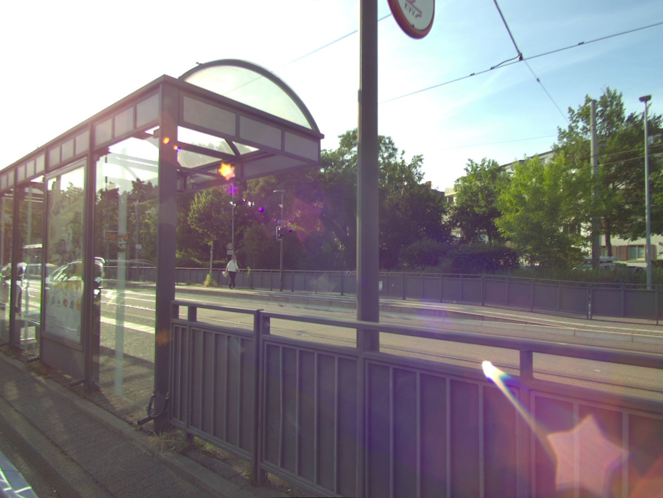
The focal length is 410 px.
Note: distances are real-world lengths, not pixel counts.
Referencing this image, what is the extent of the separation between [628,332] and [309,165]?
7991 millimetres

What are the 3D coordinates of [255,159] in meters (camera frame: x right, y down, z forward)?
(-0.96, -1.09, 5.11)

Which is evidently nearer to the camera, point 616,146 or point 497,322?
point 497,322

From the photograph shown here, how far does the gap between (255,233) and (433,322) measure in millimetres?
23358

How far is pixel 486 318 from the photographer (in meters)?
10.4

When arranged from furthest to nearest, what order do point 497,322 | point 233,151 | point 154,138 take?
point 497,322 > point 233,151 > point 154,138

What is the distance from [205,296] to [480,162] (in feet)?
80.6

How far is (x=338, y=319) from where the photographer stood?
462 inches

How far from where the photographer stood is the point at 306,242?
34859 millimetres

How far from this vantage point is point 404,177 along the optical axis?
39929mm

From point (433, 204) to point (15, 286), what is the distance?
105ft

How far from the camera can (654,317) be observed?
10.6 m

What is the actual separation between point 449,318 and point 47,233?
9.21m

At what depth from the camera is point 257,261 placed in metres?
31.4

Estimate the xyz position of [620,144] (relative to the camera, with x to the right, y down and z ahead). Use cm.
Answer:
(2402, -847, 3531)

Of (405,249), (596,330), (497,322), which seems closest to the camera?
(596,330)

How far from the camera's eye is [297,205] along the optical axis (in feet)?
92.1

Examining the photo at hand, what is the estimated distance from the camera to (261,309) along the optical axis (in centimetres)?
1444

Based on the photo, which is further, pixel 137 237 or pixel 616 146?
pixel 137 237

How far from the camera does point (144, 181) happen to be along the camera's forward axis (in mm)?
7037

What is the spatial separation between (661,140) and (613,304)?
106 feet

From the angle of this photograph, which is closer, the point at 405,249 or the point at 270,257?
the point at 405,249

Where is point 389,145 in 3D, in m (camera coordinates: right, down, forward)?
(0.29, -0.51, 2.10)
